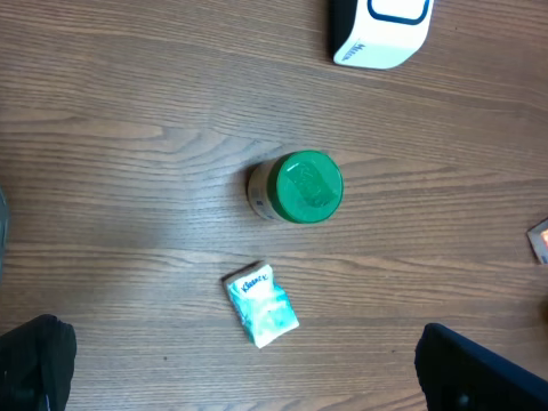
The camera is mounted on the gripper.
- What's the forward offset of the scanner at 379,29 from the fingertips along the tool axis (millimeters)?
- 343 millimeters
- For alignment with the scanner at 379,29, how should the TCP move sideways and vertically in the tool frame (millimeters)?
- 140 millimeters right and 69 millimeters up
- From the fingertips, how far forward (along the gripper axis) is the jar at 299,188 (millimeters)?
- 225 millimeters
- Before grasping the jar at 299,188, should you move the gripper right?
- yes
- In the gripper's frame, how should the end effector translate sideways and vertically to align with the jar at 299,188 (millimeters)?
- 51 millimeters right and 56 millimeters down
